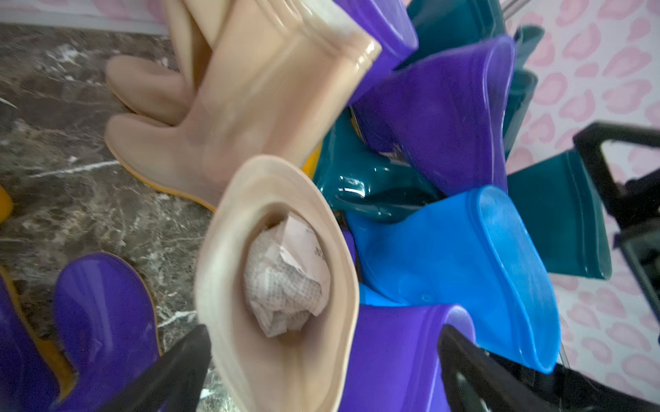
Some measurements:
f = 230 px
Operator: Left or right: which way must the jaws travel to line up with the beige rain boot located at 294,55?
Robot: Pretty sure it's left.
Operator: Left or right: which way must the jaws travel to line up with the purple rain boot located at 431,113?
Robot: From what I can see, right.
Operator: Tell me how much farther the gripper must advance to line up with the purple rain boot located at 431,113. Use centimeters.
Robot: Looks like 20.6 cm.
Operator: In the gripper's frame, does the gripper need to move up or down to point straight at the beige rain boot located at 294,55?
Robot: It's up in the gripper's frame.
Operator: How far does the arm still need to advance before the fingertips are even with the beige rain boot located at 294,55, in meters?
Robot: About 0.180 m, forward only.
